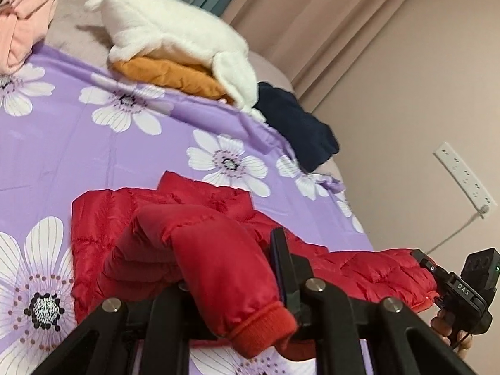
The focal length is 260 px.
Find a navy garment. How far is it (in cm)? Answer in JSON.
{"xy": [310, 138], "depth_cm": 79.2}
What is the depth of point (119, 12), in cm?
44.4
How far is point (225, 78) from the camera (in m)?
0.67
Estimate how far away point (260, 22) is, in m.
1.25
